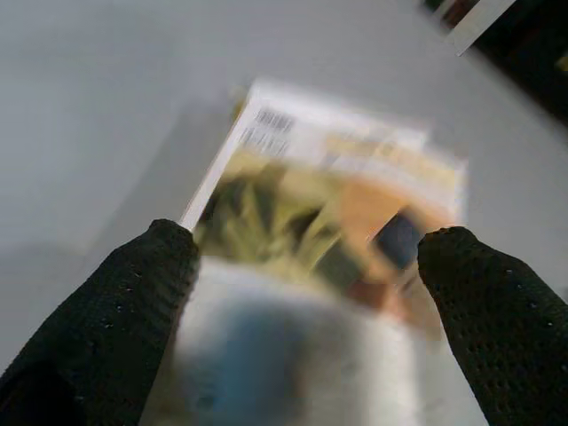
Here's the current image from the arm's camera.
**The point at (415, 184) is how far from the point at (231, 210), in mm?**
Approximately 85 mm.

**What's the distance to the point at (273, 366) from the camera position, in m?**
Approximately 0.097 m.

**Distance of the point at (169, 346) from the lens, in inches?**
Approximately 3.5 in.

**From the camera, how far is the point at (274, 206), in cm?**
Approximately 12.6 cm.

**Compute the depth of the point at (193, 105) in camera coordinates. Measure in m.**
Approximately 0.192 m.

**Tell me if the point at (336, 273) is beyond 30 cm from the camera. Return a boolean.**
False

